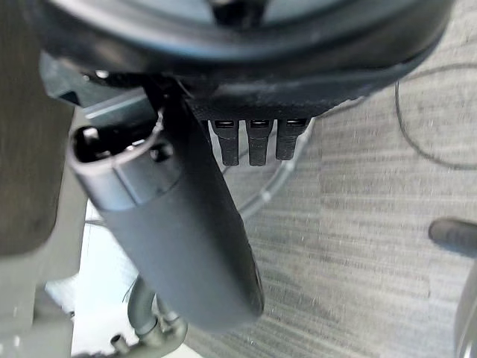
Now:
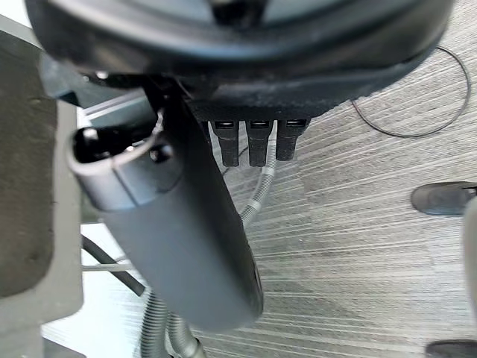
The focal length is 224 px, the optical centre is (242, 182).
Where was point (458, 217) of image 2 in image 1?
[472, 260]
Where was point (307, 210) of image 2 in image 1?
[317, 211]
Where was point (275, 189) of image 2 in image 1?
[290, 183]
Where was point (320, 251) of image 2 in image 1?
[319, 253]
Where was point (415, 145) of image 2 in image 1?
[452, 174]
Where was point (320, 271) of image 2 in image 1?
[313, 271]
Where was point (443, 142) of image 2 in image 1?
out of view
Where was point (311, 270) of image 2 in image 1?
[305, 268]
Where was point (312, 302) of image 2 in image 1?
[298, 297]
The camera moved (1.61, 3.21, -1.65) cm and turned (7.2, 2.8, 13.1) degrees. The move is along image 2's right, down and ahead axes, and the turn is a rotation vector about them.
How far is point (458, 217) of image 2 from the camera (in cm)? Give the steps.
Same point in image 1: (472, 260)
Lens distortion: too large to triangulate
Depth ≈ 47.3 cm
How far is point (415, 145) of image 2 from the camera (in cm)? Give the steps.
Same point in image 1: (452, 174)
Lens distortion: small
Corrected for the turn = (452, 174) rotated by (-7.2, -2.8, -13.1) degrees = (427, 158)
Parallax in y = 158 - 145 = 13 px
Pixels from centre = 158 - 182 = -24 px
Depth = (focal length × move down - pixels from centre × move ahead) / parallax = (224 × 3.21 - (-24) × (-1.65)) / 13 = (719.04 - 39.6) / 13 = 679.44 / 13 = 52.3 cm
